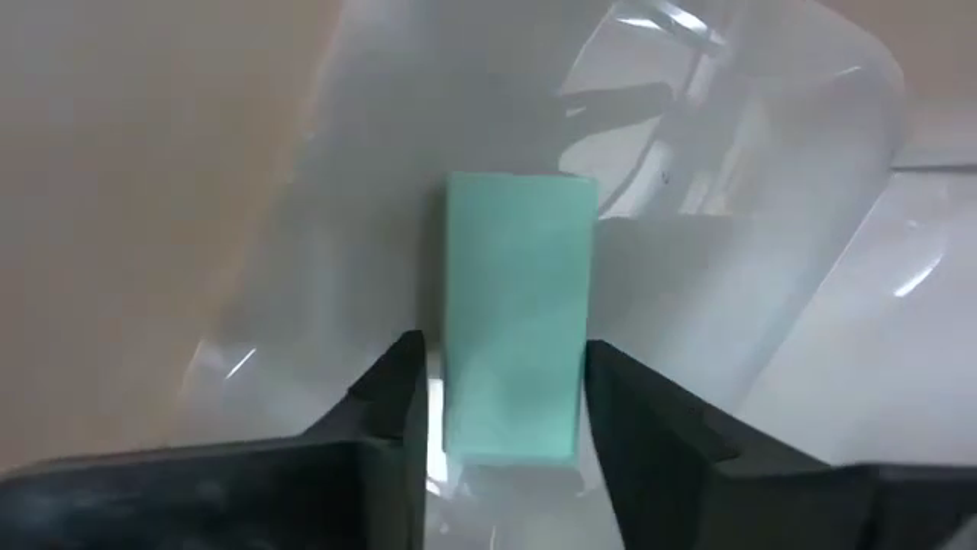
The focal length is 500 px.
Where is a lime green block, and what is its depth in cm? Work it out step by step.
Pixel: (521, 216)
Opposite edges: (515, 464), (522, 175)
Size in the image = sqrt((522 - 515)^2 + (464 - 175)^2) = 289 px
True size: about 6.1 cm
Depth = focal length * true size / size in the image = 500 * 6.1 / 289 = 10.6 cm
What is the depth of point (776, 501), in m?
0.046
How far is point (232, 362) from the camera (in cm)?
11.9
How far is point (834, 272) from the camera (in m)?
0.115
